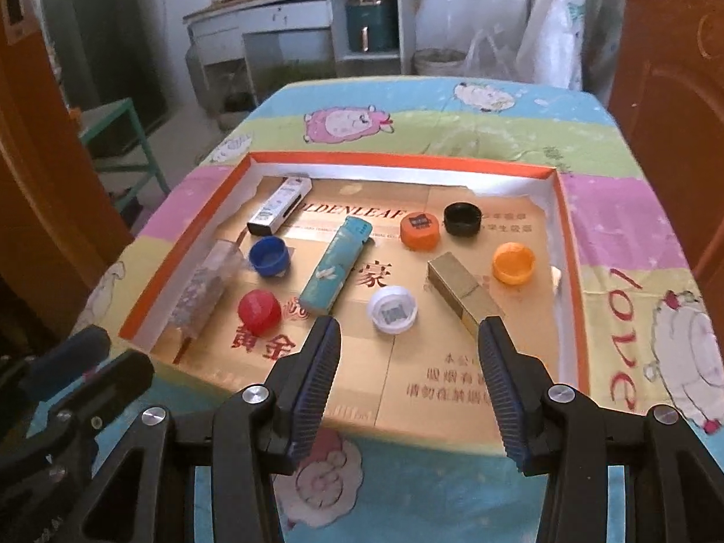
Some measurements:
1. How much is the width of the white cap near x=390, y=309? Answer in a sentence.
I'd put it at 3.0 cm.
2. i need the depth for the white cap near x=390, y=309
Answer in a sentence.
It's roughly 22.3 cm from the lens.
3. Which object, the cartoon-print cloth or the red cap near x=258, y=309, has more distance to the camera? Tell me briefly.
Farther: the red cap
